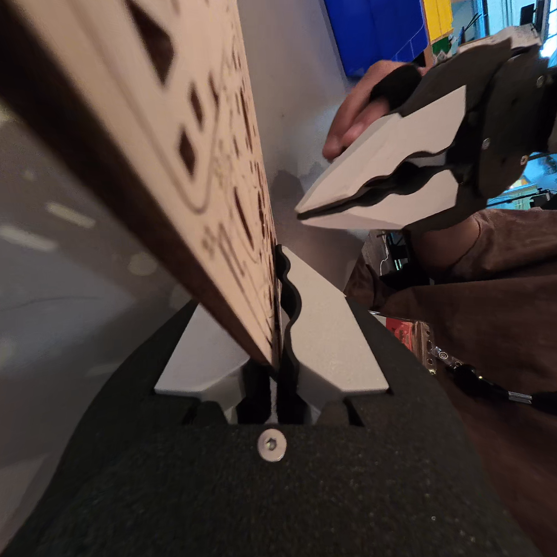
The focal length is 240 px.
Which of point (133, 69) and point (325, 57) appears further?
point (325, 57)

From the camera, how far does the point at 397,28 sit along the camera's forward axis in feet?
1.010

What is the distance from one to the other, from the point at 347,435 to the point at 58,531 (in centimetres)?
5.3

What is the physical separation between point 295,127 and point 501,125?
148mm

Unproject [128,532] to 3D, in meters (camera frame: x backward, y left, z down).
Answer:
(-0.039, 0.024, 0.041)

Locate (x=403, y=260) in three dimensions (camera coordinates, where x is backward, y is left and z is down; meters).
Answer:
(-0.734, -0.379, -0.055)

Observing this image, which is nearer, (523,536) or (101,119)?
(101,119)

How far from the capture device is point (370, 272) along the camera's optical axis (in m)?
0.433

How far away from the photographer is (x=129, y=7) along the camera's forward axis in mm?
30

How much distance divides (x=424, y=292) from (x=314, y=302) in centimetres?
32.8

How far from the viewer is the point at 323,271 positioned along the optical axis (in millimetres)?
229

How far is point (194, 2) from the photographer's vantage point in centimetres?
4.2

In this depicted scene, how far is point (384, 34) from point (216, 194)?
436 millimetres

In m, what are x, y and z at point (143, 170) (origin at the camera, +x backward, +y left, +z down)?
(-0.021, 0.012, -0.009)

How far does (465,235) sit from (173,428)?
0.422 m

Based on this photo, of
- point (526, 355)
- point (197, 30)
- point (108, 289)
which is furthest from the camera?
point (526, 355)

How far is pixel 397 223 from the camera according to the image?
143 mm

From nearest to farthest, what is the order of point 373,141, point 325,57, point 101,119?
1. point 101,119
2. point 373,141
3. point 325,57

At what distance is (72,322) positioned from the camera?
3.17 inches

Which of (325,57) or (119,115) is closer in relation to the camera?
(119,115)

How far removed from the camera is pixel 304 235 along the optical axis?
0.208 m

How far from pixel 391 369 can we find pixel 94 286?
0.339ft

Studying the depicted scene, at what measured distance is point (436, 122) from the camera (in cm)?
12.5
